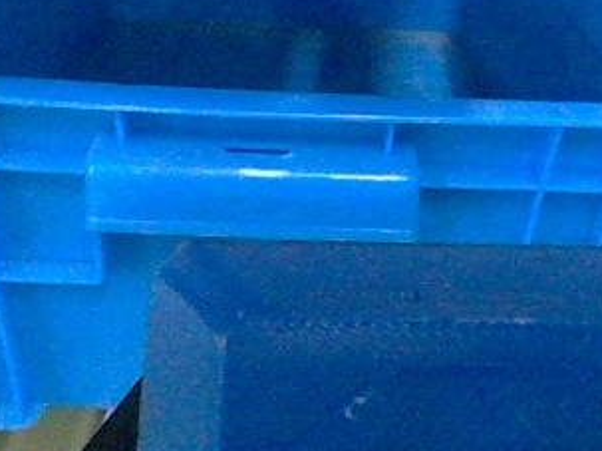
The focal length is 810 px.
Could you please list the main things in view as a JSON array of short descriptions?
["blue plastic container with a ribbed rim", "dark blue block-like object with a bevelled edge"]
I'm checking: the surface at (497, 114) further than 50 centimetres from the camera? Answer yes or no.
no
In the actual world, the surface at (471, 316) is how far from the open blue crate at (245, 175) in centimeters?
18.2 centimetres
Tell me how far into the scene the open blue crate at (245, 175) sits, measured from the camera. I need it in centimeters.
24.2 centimetres
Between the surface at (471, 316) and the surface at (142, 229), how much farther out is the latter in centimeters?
18.8 centimetres
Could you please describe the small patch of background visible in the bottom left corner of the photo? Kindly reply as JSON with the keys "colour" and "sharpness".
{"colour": "tan or beige", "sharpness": "blurry"}
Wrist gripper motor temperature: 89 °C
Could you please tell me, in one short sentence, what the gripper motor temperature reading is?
The gripper motor temperature reads 89 °C.
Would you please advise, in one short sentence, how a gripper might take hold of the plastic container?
Please grip it gently by its rim or the rounded handle-like part, keeping it level as it is lifted.
